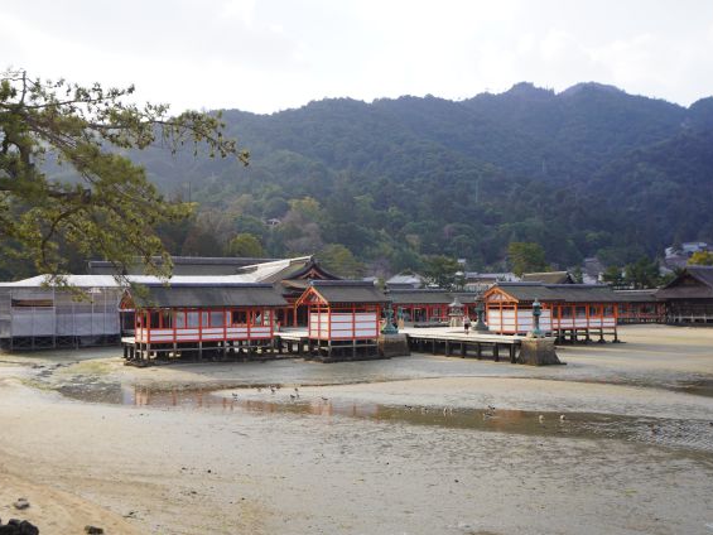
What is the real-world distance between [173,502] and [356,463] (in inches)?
150

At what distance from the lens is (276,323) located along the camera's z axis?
4300cm

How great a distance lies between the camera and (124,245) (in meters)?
9.55

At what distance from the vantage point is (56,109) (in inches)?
357

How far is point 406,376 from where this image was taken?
2689 cm

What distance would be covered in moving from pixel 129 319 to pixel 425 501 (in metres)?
33.8

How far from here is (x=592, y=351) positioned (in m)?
36.2

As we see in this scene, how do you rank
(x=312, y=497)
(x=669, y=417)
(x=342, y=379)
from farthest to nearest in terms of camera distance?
(x=342, y=379) > (x=669, y=417) > (x=312, y=497)

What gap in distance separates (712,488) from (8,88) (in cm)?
1201

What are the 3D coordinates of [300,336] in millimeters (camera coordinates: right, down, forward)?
(-2821, 3498, 35550)

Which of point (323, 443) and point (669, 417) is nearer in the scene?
point (323, 443)

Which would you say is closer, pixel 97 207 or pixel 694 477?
pixel 97 207

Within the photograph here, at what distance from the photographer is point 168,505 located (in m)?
10.2

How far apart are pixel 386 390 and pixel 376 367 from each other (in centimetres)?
696

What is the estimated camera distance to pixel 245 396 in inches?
863

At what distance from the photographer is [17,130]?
8.61m

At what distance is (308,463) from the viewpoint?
511 inches

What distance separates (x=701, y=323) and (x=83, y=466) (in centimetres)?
5783

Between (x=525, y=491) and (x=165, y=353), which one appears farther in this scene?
(x=165, y=353)

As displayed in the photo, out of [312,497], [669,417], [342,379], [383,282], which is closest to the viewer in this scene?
[312,497]

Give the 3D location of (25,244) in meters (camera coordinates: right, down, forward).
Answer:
(-4.49, -0.32, 9.52)

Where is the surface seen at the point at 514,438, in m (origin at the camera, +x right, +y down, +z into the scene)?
(3.43, 3.72, 15.17)

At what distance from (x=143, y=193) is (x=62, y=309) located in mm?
32819
